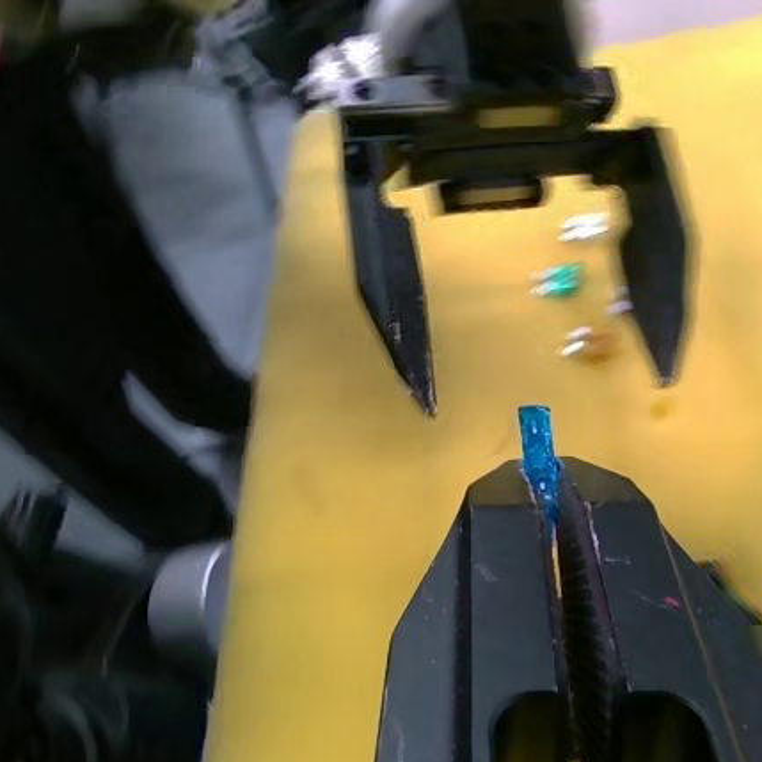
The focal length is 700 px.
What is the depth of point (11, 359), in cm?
86.4
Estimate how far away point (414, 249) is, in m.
0.184
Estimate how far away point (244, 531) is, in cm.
28.9
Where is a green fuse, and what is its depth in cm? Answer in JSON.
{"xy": [560, 283], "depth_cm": 33.5}
